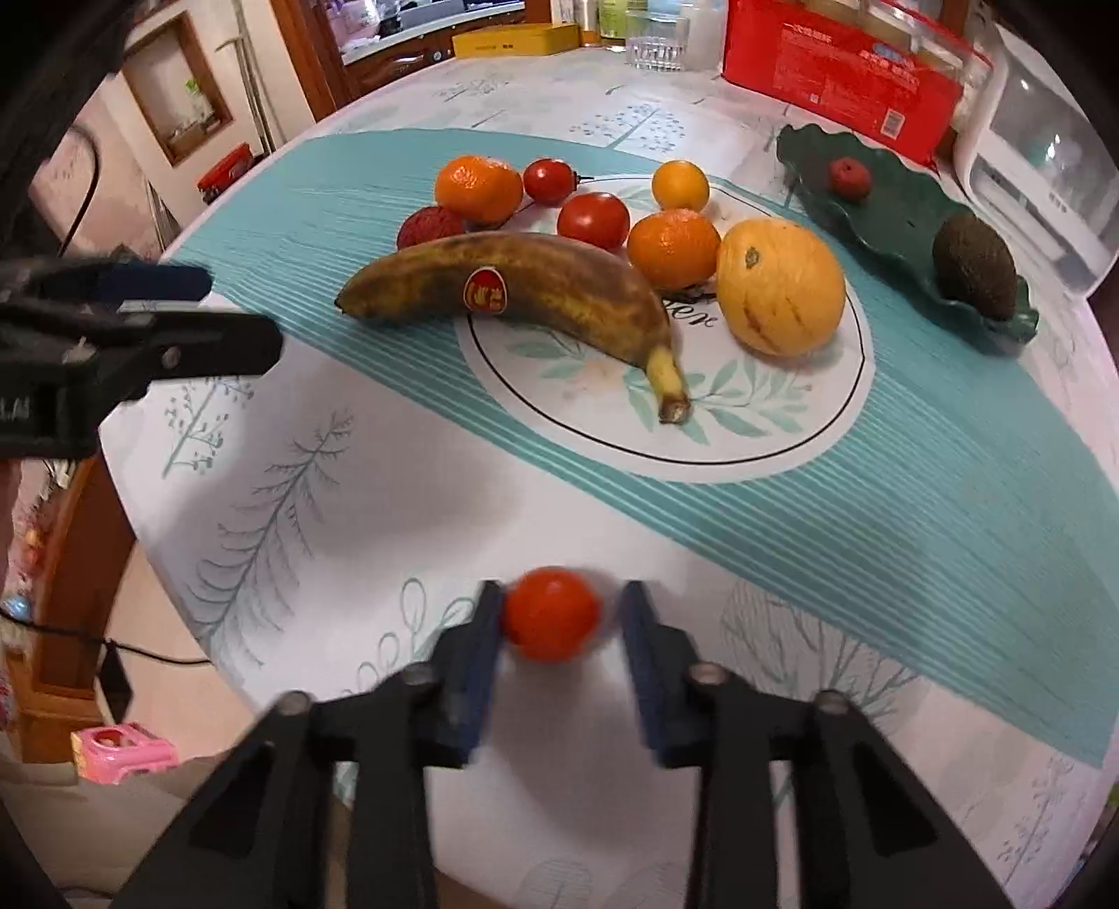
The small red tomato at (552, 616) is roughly 0.026 meters across.
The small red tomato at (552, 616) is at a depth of 0.103 meters.
